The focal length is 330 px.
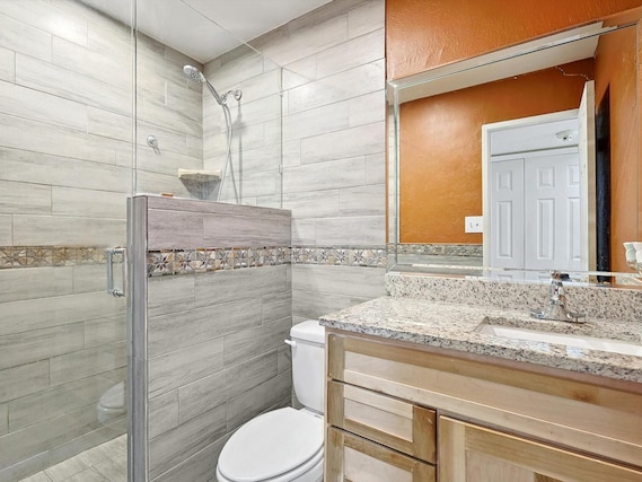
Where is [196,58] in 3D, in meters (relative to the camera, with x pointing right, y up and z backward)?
(-0.67, 0.99, -1.78)

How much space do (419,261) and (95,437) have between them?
6.17ft

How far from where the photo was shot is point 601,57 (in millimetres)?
1255

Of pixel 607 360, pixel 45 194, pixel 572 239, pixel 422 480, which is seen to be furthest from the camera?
pixel 45 194

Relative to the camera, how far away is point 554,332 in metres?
1.15

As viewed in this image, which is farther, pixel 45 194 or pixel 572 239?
pixel 45 194

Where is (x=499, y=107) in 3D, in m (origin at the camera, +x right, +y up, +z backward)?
(0.77, 0.58, -1.44)

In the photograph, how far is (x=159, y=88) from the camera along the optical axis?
1.61 m

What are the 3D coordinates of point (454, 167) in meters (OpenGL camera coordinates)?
(0.61, 0.34, -1.53)

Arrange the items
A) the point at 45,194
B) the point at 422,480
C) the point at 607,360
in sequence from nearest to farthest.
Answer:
1. the point at 607,360
2. the point at 422,480
3. the point at 45,194

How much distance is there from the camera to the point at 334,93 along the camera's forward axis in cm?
181

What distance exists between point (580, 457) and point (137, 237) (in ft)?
5.04

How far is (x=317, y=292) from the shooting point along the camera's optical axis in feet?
6.19

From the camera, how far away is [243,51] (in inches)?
76.6

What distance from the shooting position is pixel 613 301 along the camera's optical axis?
120cm

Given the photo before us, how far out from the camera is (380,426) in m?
1.08

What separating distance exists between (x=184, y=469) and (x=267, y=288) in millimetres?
880

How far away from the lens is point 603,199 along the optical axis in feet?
4.09

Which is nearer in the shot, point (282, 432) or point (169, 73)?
point (282, 432)

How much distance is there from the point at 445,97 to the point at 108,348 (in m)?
2.08

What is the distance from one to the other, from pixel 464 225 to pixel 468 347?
2.36ft

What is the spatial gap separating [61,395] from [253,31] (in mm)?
2348

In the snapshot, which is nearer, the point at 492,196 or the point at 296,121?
the point at 492,196
